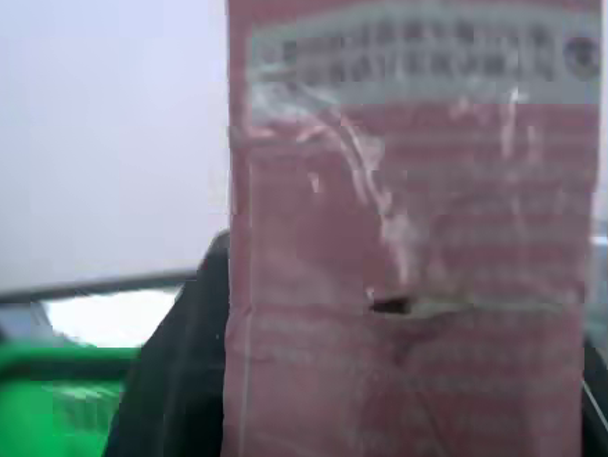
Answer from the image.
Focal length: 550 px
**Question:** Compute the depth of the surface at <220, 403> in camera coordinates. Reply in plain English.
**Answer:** The z-distance from the camera to the surface at <220, 403> is 6.2cm.

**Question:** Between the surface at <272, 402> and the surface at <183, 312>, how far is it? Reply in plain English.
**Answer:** The distance of the surface at <183, 312> from the surface at <272, 402> is about 1.6cm.

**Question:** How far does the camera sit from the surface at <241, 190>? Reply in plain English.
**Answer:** Looking through the camera, the surface at <241, 190> is about 6.2cm away.

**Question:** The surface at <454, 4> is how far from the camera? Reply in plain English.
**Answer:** The distance from the camera to the surface at <454, 4> is 6.0cm.

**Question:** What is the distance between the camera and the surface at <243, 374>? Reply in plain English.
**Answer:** The camera depth at the surface at <243, 374> is 6.1cm.

